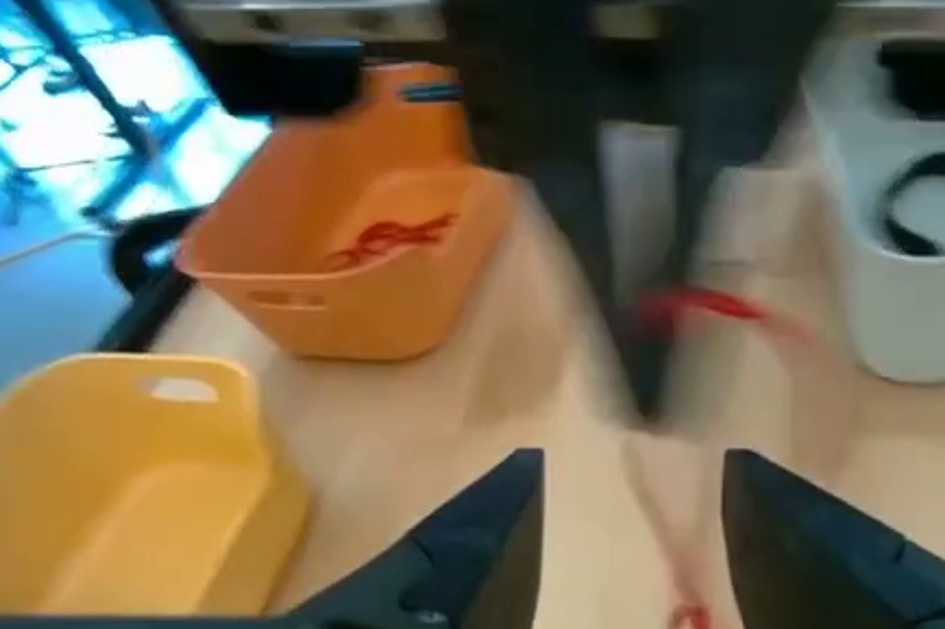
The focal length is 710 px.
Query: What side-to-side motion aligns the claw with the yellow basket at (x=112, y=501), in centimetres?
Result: left: 25.1
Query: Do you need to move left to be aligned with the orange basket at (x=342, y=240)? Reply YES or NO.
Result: YES
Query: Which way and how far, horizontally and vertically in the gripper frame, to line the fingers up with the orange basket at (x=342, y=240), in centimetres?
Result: left: 17.0 and down: 3.4
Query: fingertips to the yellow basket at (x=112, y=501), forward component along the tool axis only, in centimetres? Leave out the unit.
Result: 21.8
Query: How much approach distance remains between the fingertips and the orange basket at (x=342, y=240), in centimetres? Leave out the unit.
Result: 38.3
